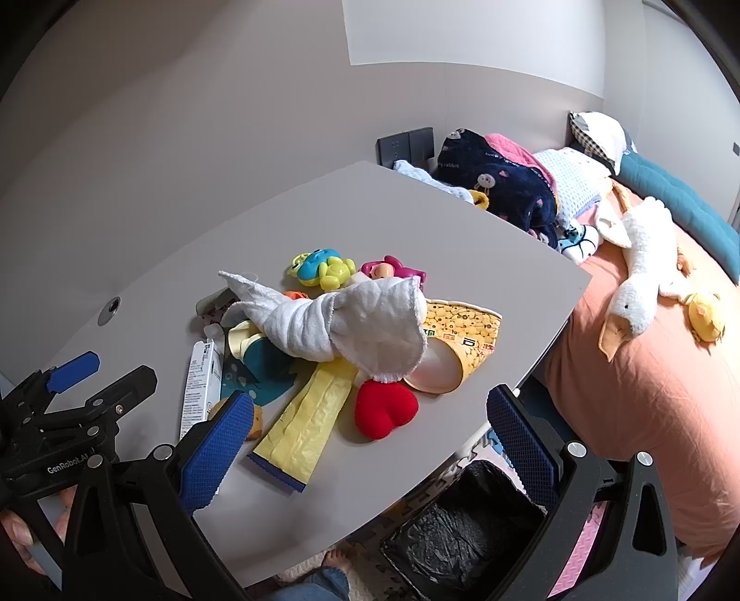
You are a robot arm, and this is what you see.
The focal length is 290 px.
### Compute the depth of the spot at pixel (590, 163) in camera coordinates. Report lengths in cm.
96.7

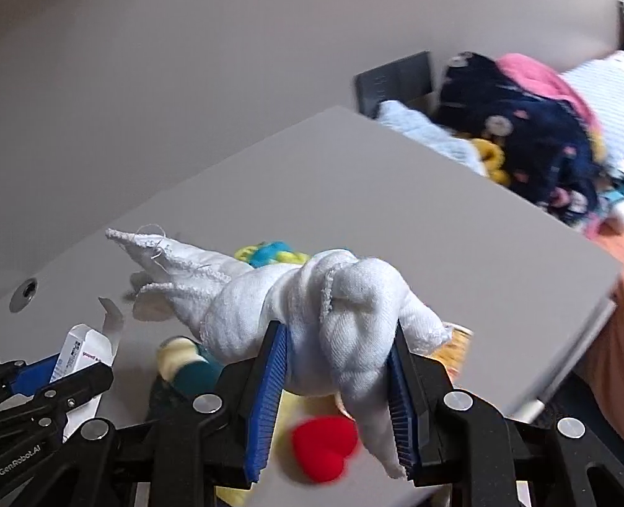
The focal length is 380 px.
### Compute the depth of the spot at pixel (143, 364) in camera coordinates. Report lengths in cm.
32.8

